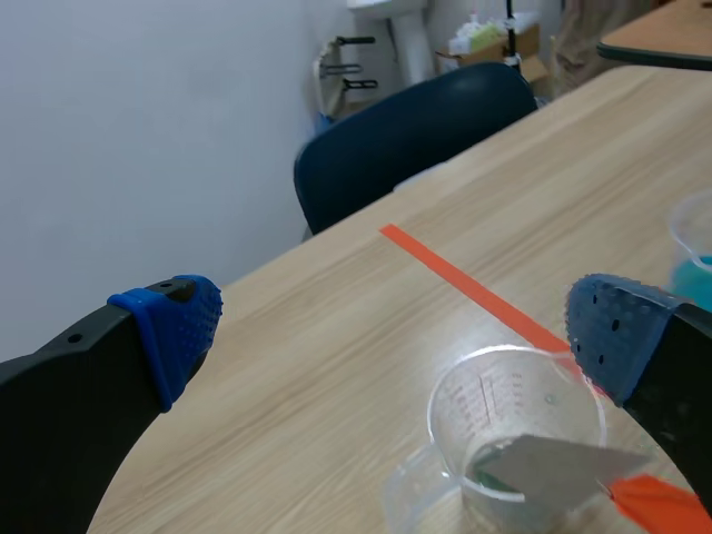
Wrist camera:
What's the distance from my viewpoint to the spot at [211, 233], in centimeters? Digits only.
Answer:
116
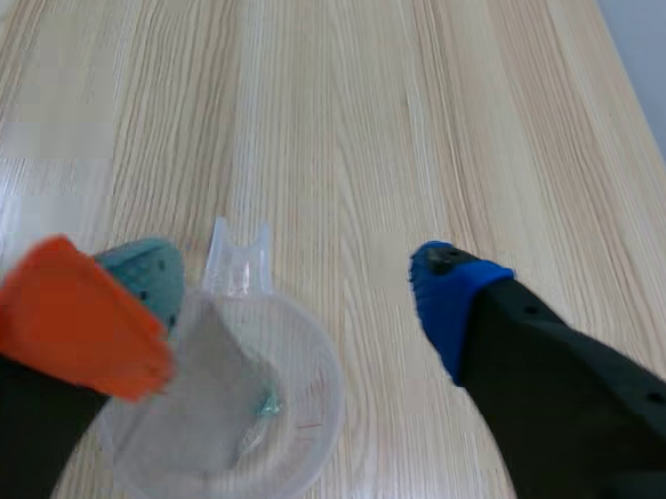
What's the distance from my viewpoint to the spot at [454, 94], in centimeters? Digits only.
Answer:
40
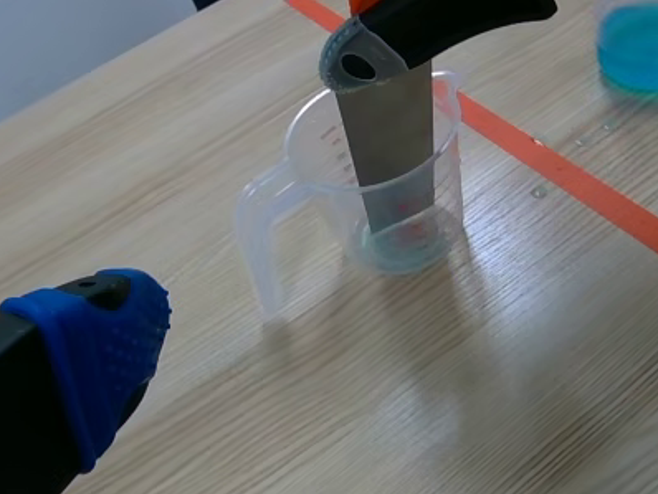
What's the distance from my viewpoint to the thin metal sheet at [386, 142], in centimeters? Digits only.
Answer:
30
